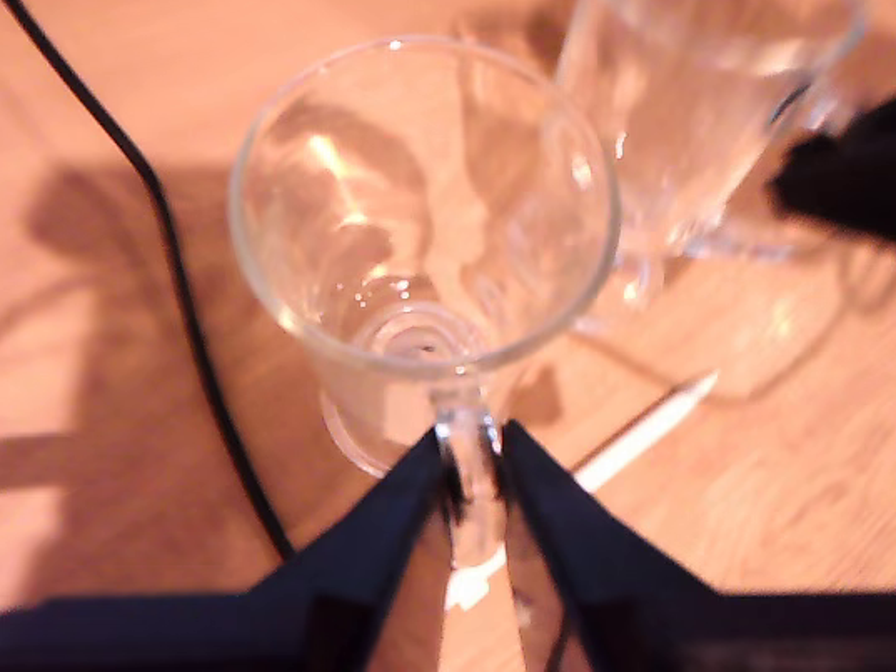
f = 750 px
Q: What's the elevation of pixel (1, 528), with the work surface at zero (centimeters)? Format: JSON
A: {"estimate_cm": 0.0}
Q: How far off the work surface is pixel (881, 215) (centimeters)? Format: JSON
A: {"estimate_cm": 13.3}
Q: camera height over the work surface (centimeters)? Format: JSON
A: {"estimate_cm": 24.8}
